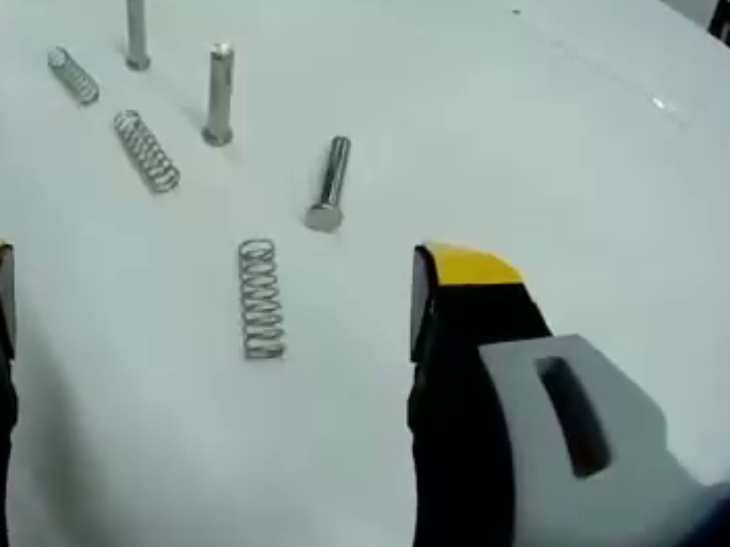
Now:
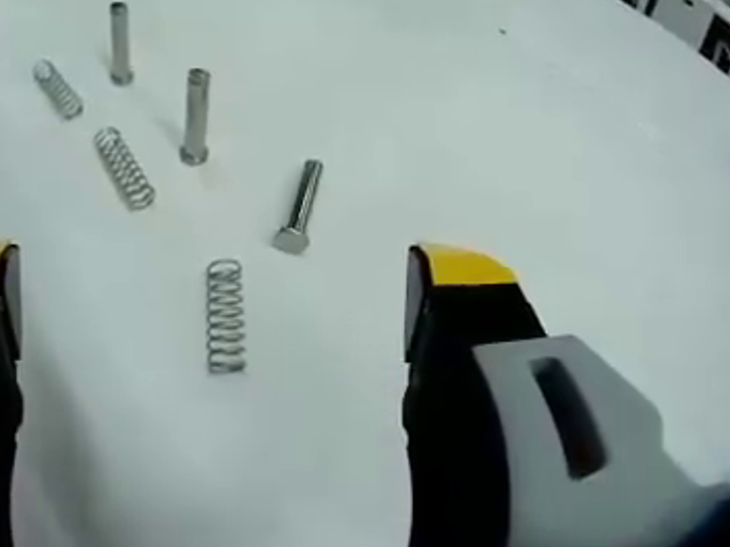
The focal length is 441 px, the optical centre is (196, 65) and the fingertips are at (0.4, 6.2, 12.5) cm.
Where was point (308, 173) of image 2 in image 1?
[337, 150]
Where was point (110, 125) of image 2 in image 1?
[130, 108]
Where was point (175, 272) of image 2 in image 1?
[203, 254]
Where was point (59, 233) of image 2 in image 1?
[77, 219]
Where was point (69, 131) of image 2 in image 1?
[86, 116]
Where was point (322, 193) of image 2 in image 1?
[351, 169]
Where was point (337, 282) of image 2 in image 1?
[370, 261]
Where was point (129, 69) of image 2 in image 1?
[146, 54]
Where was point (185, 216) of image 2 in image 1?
[211, 197]
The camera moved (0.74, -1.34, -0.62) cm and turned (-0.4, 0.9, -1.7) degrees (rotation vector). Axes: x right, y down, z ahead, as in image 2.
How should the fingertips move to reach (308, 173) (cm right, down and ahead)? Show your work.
In image 1: (337, 150)
Lens distortion: small
Corrected for the turn = (337, 150) rotated by (0.4, -0.9, 1.7) degrees = (327, 150)
Shift in y = 150 − 173 = -23 px
Pixels from centre = 150 − 65 = 85 px
Depth = (focal length × move down − pixels from centre × move ahead) ÷ shift = (441 × (-1.34) − 85 × (-0.62)) ÷ (-23) = (-590.94 − (-52.7)) ÷ (-23) = -538.24 ÷ (-23) = 23.4 cm
Right of the camera ≈ 6.2 cm
Down from the camera ≈ 6.0 cm
From the fingertips = (right, down, depth) − fingertips = (6.2, 6.0, 23.4) − (0.4, 6.2, 12.5) = (5.8, -0.2, 10.9) cm
Is that point where the fingertips would close? no
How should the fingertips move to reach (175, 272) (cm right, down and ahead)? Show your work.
In image 1: (203, 254)
Lens distortion: too large to triangulate
Depth by eye ≈ 18.7 cm
Right of the camera ≈ -1.0 cm
Down from the camera ≈ 9.6 cm
From the fingertips = (right, down, depth) − fingertips = (-1.0, 9.6, 18.7) − (0.4, 6.2, 12.5) = (-1.4, 3.4, 6.2) cm
Is that point where the fingertips would close? no
